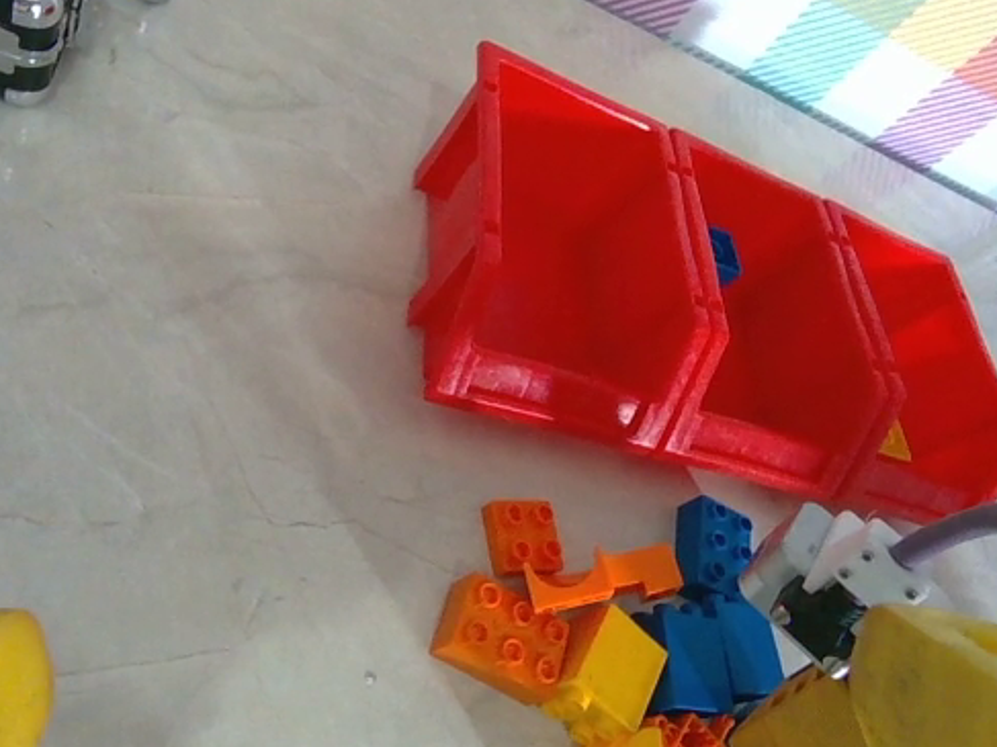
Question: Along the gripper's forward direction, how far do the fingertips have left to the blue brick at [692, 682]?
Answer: Estimated 16.6 centimeters.

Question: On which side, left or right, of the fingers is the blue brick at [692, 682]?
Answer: Confirmed: right.

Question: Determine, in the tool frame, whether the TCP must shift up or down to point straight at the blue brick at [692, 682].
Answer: It's down in the gripper's frame.

